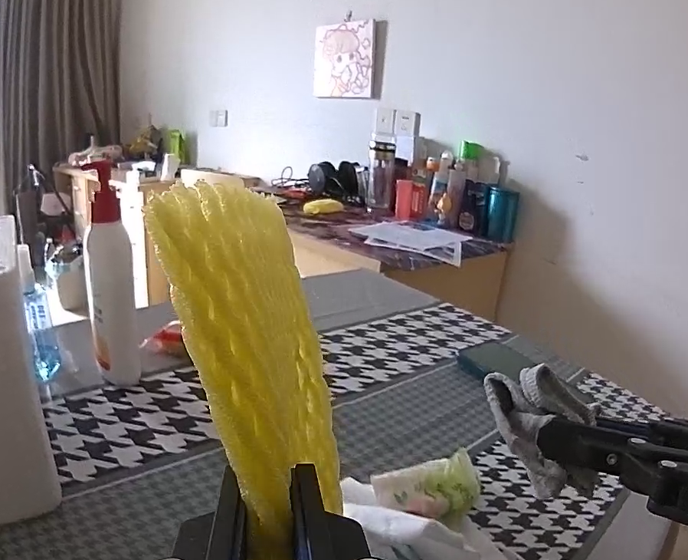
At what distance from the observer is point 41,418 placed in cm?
21.5

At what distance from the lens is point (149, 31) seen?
2.77m

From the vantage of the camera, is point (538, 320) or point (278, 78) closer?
point (538, 320)

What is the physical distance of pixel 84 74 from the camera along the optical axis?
3.09m

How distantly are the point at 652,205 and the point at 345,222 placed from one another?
80.4cm

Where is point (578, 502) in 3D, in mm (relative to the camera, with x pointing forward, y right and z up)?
(306, 191, -161)

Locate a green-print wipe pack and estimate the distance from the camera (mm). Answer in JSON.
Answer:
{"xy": [433, 487], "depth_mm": 271}

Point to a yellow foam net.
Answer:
(241, 351)

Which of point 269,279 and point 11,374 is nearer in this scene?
point 269,279

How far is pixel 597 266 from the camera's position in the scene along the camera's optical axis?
3.689 feet

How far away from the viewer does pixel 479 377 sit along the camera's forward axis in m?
0.48

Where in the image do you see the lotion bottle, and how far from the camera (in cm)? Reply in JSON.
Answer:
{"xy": [111, 275], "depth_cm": 35.6}

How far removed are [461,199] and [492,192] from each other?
98 mm

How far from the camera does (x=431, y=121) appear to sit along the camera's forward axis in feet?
4.70

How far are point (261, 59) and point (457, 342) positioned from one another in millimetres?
1850

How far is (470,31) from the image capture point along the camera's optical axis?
4.151 feet

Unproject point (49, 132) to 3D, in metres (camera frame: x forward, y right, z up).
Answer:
(3.023, -2.192, 1.247)

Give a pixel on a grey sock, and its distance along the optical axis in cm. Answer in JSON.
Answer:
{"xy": [540, 414], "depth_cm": 20.5}

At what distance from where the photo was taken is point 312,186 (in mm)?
1558

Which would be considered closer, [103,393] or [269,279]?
[269,279]

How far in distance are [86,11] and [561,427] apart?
161.73 inches
